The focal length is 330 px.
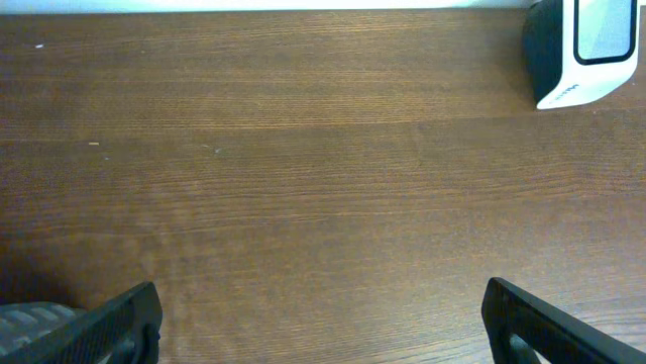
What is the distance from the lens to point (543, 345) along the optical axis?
7.0cm

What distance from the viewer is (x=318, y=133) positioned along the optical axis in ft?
1.208

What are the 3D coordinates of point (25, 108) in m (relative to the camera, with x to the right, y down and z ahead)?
(-0.315, -0.078, 0.342)

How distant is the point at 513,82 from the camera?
405 millimetres

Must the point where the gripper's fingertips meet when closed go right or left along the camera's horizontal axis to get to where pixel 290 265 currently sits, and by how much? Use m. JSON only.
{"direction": "left", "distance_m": 0.034}

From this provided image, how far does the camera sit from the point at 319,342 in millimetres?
327

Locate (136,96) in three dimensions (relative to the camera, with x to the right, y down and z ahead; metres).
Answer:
(-0.205, -0.094, 0.356)

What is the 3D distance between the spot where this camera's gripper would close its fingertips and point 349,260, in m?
0.256

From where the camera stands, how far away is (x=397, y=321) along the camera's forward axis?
338mm

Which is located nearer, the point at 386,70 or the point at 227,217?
the point at 227,217

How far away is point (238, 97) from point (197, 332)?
0.247 meters

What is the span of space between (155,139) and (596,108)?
53.0cm

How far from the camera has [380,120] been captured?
378mm

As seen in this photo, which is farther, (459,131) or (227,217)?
(459,131)

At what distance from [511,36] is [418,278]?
12.93 inches

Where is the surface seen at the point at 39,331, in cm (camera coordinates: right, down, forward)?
(-19.6, 10.2, 22.4)

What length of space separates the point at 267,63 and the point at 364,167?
164mm

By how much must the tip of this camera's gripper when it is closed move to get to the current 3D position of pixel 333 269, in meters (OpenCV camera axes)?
(0.011, 0.056, 0.247)

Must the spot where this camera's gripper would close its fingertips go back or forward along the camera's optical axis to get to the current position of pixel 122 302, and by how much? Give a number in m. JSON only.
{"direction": "back", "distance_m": 0.017}

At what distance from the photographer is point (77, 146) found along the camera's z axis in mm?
340

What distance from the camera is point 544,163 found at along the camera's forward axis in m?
0.389

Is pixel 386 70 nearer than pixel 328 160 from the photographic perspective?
No

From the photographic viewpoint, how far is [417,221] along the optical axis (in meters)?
0.360

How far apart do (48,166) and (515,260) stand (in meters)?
0.508

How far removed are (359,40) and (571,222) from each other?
0.329 metres
